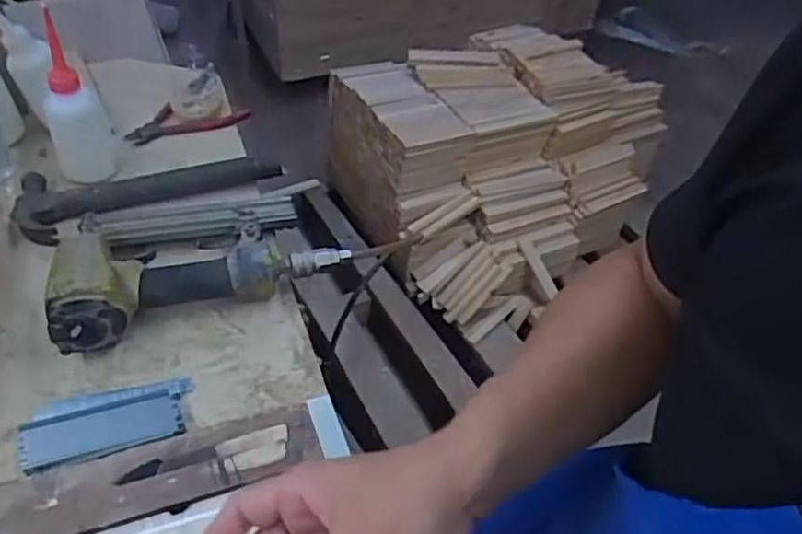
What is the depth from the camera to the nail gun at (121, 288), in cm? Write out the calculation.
Opposite edges: (45, 294), (281, 259)
True size across the line of sight: about 22.4 cm
Size in pixels = sqrt((281 - 45)^2 + (294 - 259)^2) = 239 px
Focal length: about 650 px
Distance from the camera = focal length * true size / size in pixels = 650 * 22.4 / 239 = 60.9 cm
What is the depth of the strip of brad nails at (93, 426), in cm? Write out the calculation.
Opposite edges: (18, 433), (192, 389)
True size across the line of sight: about 14.3 cm
Size in pixels = sqrt((192 - 18)^2 + (433 - 389)^2) = 179 px
Distance from the camera = focal length * true size / size in pixels = 650 * 14.3 / 179 = 51.9 cm
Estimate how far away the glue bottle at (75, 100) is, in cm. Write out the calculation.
Opposite edges: (44, 4), (96, 182)
True size across the line of sight: about 19.0 cm
Size in pixels = sqrt((96 - 44)^2 + (182 - 4)^2) = 185 px
Distance from the camera = focal length * true size / size in pixels = 650 * 19.0 / 185 = 66.8 cm
